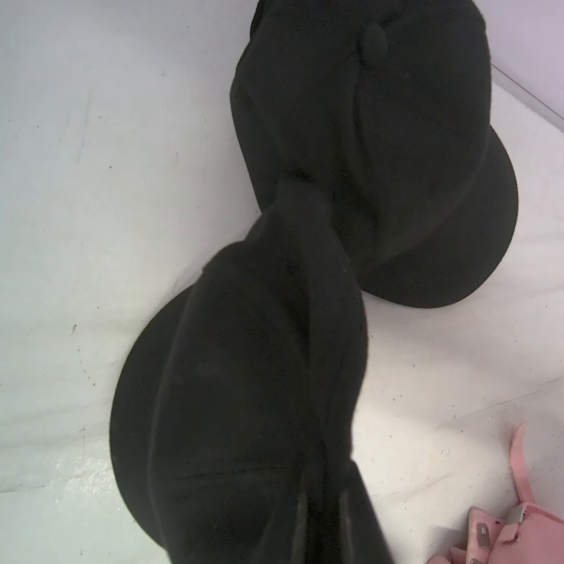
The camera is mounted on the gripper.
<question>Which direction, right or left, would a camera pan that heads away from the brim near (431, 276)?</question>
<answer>left</answer>
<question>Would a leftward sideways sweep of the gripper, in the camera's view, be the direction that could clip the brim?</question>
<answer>no</answer>
